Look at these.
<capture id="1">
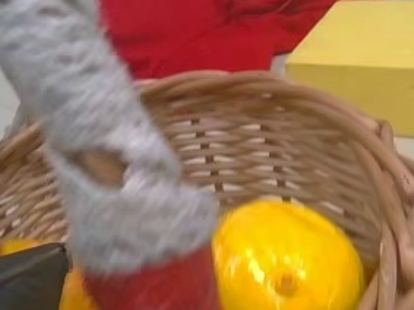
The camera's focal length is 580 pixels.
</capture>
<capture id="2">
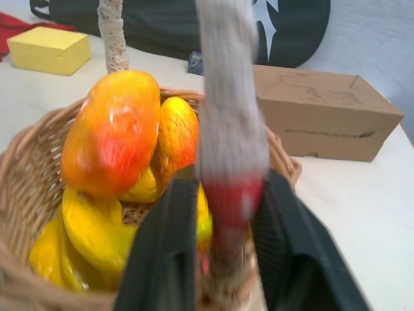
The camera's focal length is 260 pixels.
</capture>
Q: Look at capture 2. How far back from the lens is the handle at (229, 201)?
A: 7.5 centimeters
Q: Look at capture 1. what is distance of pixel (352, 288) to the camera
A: 16.4 centimeters
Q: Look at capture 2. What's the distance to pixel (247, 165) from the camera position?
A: 7.2 centimeters
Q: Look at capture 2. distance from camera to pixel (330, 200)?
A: 30.6 centimeters
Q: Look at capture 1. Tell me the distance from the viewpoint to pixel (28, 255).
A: 8.5 centimeters
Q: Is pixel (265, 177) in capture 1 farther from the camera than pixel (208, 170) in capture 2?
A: Yes
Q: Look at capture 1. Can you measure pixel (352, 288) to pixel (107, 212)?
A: 10.8 centimeters
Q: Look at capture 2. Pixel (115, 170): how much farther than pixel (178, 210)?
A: 8.9 centimeters
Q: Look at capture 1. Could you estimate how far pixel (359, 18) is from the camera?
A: 41.1 centimeters
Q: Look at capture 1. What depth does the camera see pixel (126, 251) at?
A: 7.7 centimeters
